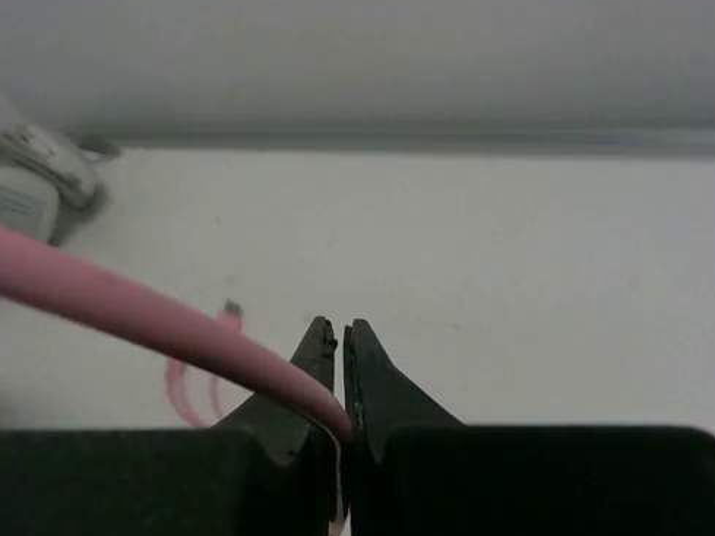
Seen from the camera, the point at 43,43 lies at a depth of 27.8 inches.
Looking at the point at 560,41 and the point at 120,3, what sits nearer the lens is the point at 560,41.
Seen from the camera, of the point at 174,180 and the point at 266,311 the further one is the point at 174,180.
Along the camera's viewing axis, the point at 489,140 is 20.2 inches out.
Along the camera's viewing axis, the point at 573,303 is 14.6 inches out.
Between the point at 174,180 and the point at 266,311, the distance is 9.3 inches.
